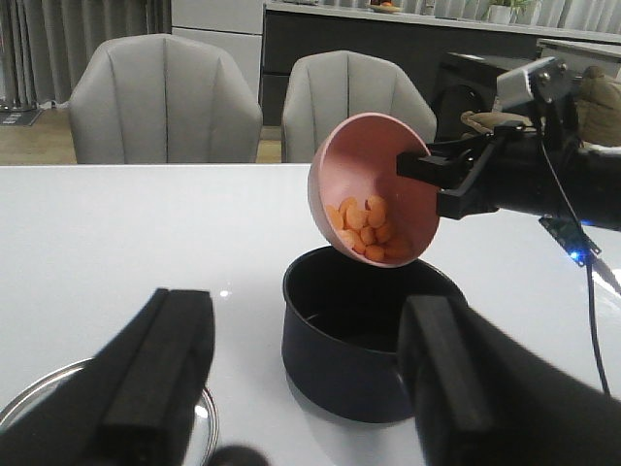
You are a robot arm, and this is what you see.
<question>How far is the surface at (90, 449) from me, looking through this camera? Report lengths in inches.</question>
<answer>2.6</answer>
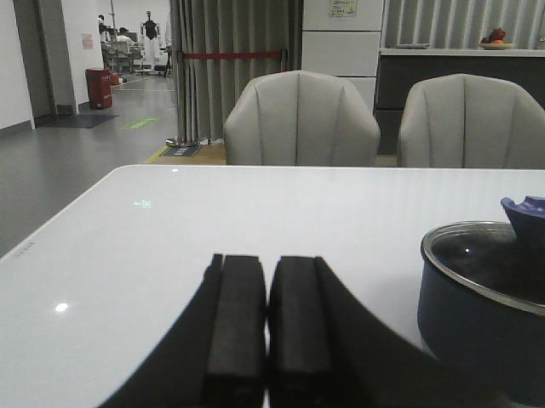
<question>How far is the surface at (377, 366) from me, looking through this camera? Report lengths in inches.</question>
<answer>2.7</answer>
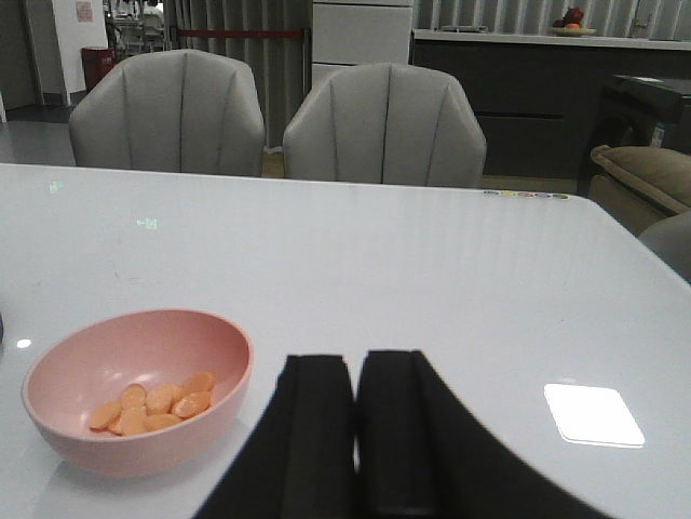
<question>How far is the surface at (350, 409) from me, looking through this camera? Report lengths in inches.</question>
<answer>3.9</answer>
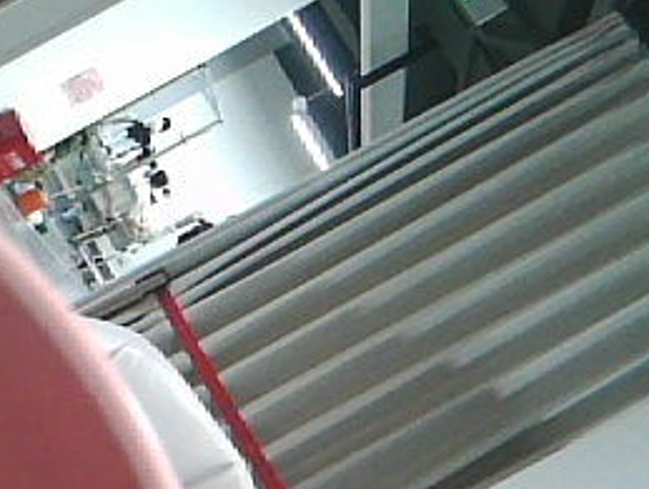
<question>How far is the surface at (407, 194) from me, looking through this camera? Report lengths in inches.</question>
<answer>146.6</answer>
